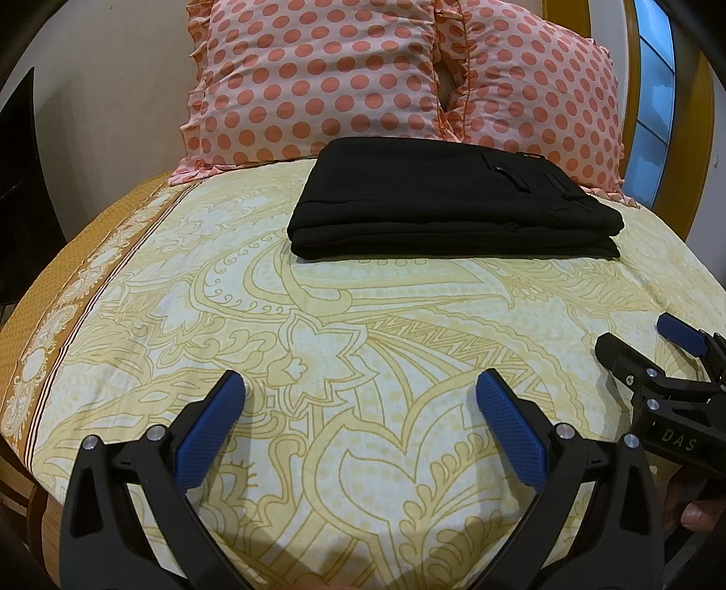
Prompt: Farther one, the yellow patterned bedsheet at pixel column 363, row 318 or pixel column 362, row 365?
Response: yellow patterned bedsheet at pixel column 363, row 318

Prompt: How far does pixel column 489, row 93 lie from the point of view of this shot? (Unit: m) Roughly is fine. Number only.
Response: 0.35

Prompt: How far does the camera sit from pixel column 453, row 205? (Unit: m) Roughly is fine. Number only.
Response: 0.19

Prompt: Looking at this photo, what's the depth of pixel column 468, row 229? (Unit: m) Roughly is fine. Number only.
Response: 0.18

Prompt: What margin of depth does pixel column 258, row 212 have over pixel column 546, row 256? (Unit: m) Roughly is fine. Number only.
Response: 0.05

Prompt: How far is pixel column 442, row 146 from where the picture was taken? (Unit: m) Roughly is fine. Number only.
Response: 0.33

